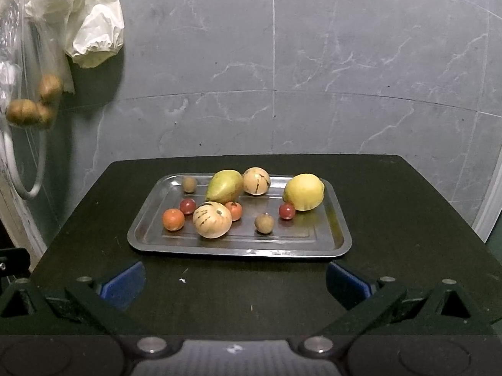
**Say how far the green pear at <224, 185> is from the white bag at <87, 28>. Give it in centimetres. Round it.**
41cm

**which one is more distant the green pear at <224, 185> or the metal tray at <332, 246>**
the green pear

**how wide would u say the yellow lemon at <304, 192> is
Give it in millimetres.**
60mm

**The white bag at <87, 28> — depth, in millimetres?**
430mm

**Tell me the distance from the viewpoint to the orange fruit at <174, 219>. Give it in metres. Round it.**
0.41m

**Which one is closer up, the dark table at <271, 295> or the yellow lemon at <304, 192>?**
the dark table

